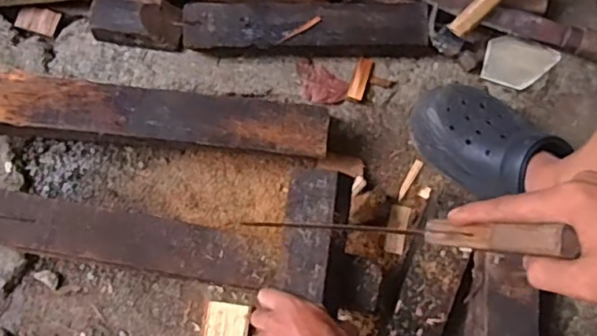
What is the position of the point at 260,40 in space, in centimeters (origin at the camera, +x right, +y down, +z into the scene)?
(-4.9, -16.2, 76.0)

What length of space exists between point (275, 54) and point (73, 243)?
34.6 centimetres

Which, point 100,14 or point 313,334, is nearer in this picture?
point 313,334

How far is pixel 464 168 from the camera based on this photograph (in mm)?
728

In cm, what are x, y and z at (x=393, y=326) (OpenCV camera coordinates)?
(10.9, 18.2, 69.1)

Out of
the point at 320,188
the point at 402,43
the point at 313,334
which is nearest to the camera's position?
the point at 313,334

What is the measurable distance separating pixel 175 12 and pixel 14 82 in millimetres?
221

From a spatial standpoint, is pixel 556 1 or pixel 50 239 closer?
pixel 50 239

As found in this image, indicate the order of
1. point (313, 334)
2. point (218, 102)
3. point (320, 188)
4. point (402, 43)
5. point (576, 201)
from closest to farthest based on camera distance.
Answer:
point (576, 201)
point (313, 334)
point (320, 188)
point (218, 102)
point (402, 43)

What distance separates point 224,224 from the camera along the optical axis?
2.477 feet

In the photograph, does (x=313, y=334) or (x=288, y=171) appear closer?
(x=313, y=334)

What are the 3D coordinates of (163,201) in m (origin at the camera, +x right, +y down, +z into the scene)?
(-0.176, 0.044, 0.775)

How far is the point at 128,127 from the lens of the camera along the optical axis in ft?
2.268

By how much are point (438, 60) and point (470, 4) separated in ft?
0.263

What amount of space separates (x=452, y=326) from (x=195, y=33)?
0.488 meters

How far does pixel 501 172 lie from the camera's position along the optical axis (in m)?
0.706

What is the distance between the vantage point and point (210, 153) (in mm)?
782

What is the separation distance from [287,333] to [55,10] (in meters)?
0.555

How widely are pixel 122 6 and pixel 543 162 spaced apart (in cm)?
55.2

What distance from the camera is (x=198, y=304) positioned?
0.755 meters

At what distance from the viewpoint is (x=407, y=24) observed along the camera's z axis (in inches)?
30.38

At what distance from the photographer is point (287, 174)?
77.4cm

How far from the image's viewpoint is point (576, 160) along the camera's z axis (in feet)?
2.011
